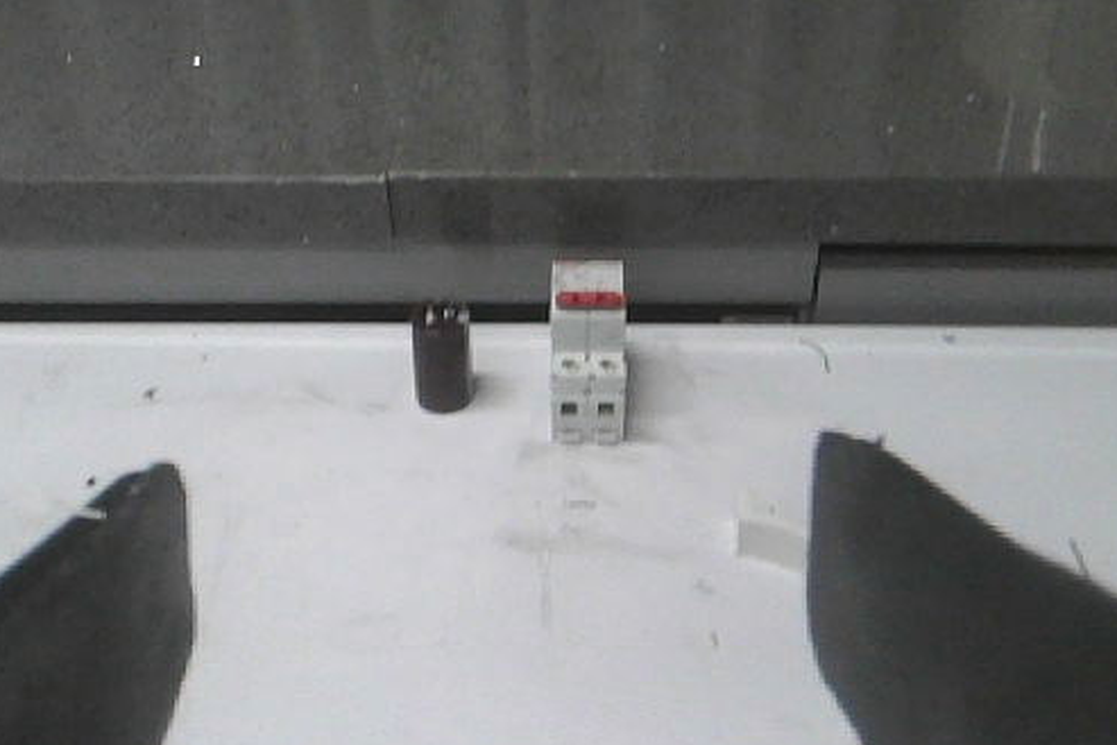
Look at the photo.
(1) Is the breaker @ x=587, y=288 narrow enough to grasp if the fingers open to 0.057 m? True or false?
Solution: true
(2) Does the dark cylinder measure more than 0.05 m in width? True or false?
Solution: false
